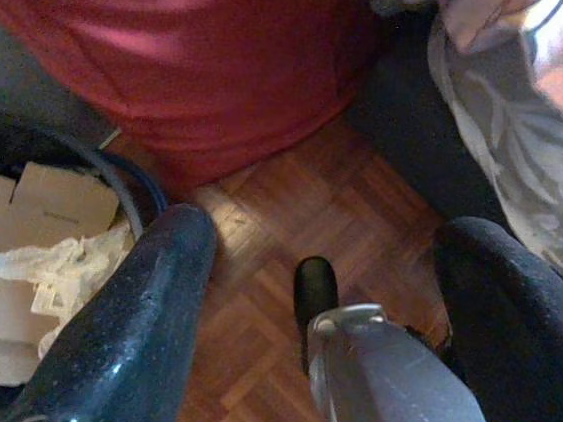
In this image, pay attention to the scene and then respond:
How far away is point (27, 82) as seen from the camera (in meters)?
0.441

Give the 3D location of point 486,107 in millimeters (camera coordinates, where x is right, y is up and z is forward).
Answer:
(200, 101, 385)

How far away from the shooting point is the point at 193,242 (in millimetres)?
85

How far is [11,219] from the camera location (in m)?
0.483

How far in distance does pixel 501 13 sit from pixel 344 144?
0.423 meters

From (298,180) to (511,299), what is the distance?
606 mm

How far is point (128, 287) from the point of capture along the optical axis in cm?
6.6

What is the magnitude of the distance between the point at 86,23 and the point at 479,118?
357 millimetres

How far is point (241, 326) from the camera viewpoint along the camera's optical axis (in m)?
0.648

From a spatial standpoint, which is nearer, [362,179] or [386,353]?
[386,353]

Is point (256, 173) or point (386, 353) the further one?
point (256, 173)

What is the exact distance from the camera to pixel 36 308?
52.2 centimetres

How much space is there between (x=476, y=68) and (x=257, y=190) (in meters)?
0.385

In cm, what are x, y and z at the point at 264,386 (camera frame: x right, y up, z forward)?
(-2.7, -27.8, 64.0)

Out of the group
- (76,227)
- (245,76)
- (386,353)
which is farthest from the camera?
(76,227)

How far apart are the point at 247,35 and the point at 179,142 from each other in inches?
6.82

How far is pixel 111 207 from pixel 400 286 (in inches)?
17.76

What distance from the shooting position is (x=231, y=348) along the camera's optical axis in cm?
64.5

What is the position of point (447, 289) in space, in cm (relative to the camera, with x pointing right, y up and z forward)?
(3.9, -1.9, 9.5)

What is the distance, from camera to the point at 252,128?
1.743 ft

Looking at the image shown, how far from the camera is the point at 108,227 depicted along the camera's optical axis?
20.01 inches

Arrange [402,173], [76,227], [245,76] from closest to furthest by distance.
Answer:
[245,76] < [76,227] < [402,173]
